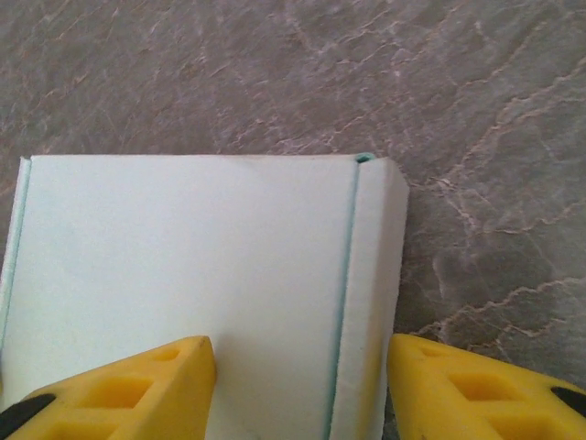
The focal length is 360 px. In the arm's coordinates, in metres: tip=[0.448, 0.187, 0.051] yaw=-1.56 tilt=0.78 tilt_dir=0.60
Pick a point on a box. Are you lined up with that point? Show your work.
Box: at (269, 256)
Going straight down, the gripper lands at: (298, 351)
Error right in the image ≈ -0.006 m
Error up in the image ≈ 0.024 m
Image right, in the arm's axes = (cos(yaw), sin(yaw)) = (cos(-1.56), sin(-1.56)) = (0.011, -1.000)
Image up, in the arm's axes = (-sin(yaw), cos(yaw)) = (1.000, 0.011)
Move = error right * image right + error up * image up = -0.006 * (0.011, -1.000) + 0.024 * (1.000, 0.011) = (0.024, 0.006) m
Target = tip + move = (0.448, 0.187) + (0.024, 0.006) = (0.472, 0.193) m
Length of the move = sqrt(0.024^2 + 0.006^2) = 0.025 m
Lined up (within 0.02 m)? 0.025 >= 0.02, so no
